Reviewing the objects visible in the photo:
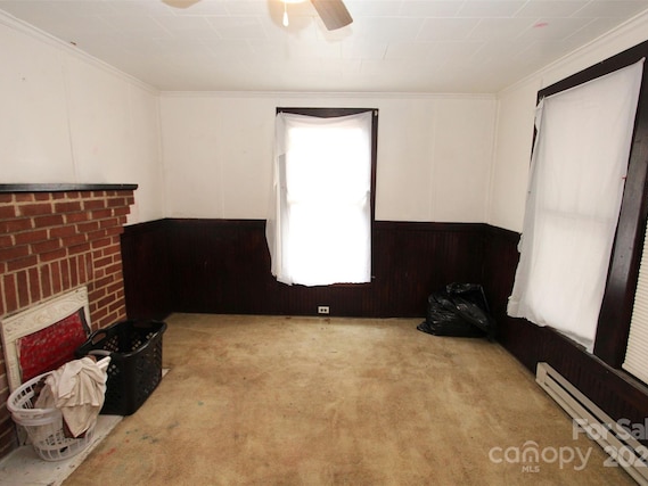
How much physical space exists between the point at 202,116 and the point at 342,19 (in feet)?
7.89

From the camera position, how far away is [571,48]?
210cm

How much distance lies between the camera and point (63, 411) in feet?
5.40

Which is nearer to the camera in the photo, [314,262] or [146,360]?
[146,360]

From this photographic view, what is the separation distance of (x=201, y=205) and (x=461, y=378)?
297cm

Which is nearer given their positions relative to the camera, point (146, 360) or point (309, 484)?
point (309, 484)

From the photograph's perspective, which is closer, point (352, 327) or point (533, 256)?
point (533, 256)

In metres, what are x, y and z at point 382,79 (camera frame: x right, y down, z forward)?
(0.50, -1.41, 2.79)

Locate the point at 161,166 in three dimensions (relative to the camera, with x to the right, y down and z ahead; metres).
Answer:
(-1.72, -0.81, 3.44)

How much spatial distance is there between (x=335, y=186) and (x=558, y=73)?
194 cm

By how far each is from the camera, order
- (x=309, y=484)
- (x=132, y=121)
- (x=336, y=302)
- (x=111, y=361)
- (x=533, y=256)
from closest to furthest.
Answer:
(x=309, y=484)
(x=111, y=361)
(x=533, y=256)
(x=132, y=121)
(x=336, y=302)

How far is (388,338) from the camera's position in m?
3.09

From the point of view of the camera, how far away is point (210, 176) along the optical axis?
11.4ft

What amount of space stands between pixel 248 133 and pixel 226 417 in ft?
8.48

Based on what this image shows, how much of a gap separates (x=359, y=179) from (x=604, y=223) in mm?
1973

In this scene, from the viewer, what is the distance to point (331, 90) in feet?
10.4

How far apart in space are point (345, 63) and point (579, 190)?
1.80 meters

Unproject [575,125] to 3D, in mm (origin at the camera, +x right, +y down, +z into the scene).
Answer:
(1576, -735, 2025)

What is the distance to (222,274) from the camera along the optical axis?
11.7 feet

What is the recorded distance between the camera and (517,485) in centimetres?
159

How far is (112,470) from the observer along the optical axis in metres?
1.67

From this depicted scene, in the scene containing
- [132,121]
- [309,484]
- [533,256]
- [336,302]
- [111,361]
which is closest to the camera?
[309,484]

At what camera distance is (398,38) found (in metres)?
2.01
